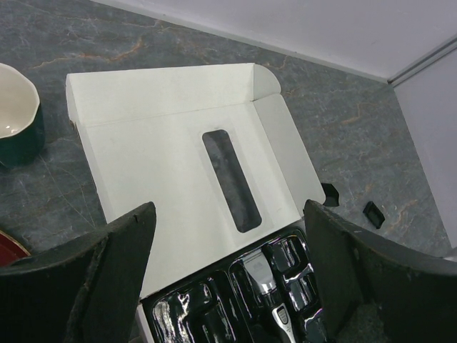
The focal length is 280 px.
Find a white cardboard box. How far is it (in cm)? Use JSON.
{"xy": [141, 121], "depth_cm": 36.3}
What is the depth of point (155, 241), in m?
0.326
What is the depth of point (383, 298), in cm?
7.2
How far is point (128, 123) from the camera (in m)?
0.353
